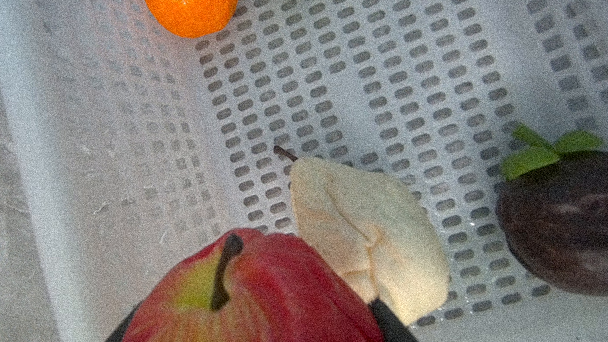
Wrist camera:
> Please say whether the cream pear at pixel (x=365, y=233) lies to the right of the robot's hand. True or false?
True.
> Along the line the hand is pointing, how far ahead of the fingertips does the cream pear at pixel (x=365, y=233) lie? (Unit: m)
About 0.035 meters, forward only.
